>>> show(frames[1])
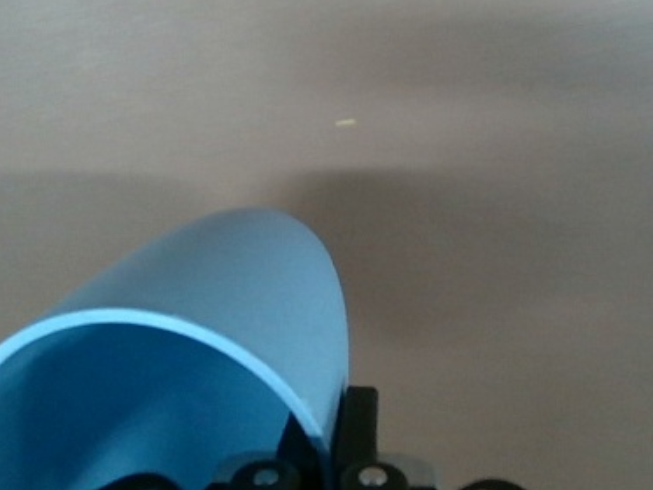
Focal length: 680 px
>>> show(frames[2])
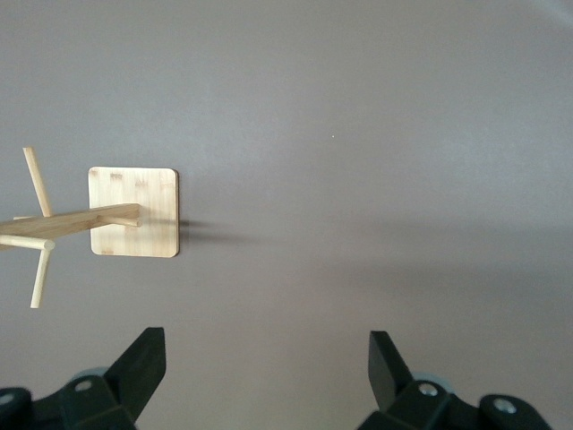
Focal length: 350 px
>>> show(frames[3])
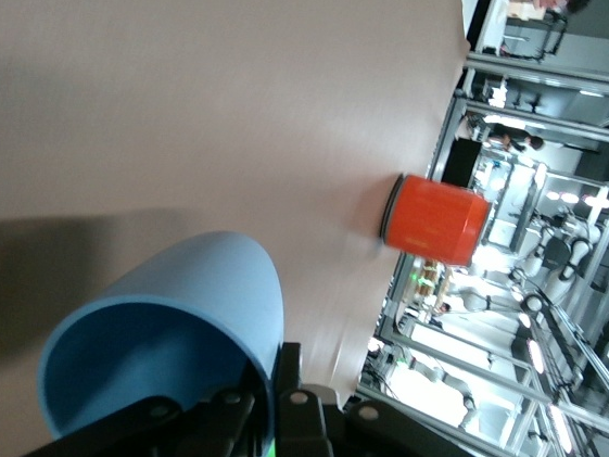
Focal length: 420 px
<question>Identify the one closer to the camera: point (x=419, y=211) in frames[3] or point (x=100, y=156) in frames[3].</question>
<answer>point (x=100, y=156) in frames[3]</answer>
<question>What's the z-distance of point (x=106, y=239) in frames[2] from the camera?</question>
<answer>roughly 63 centimeters</answer>
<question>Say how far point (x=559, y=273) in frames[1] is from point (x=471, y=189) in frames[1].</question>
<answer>roughly 6 centimeters</answer>
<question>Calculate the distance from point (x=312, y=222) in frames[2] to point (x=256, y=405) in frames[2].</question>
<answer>roughly 37 centimeters</answer>
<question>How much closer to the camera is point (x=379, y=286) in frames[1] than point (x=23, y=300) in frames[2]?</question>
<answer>36 centimeters</answer>
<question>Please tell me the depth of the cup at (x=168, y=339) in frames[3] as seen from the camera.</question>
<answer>roughly 20 centimeters</answer>
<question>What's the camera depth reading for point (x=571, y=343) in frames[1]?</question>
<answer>roughly 31 centimeters</answer>
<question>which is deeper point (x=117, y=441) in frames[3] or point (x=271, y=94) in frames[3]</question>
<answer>point (x=271, y=94) in frames[3]</answer>
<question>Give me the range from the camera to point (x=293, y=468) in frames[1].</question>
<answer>roughly 13 centimeters</answer>
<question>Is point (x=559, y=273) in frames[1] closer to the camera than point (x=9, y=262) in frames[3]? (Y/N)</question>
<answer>N</answer>
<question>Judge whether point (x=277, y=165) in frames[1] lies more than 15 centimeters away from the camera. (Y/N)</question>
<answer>Y</answer>
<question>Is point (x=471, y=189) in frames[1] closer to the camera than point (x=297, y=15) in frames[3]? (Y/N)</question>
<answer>Y</answer>
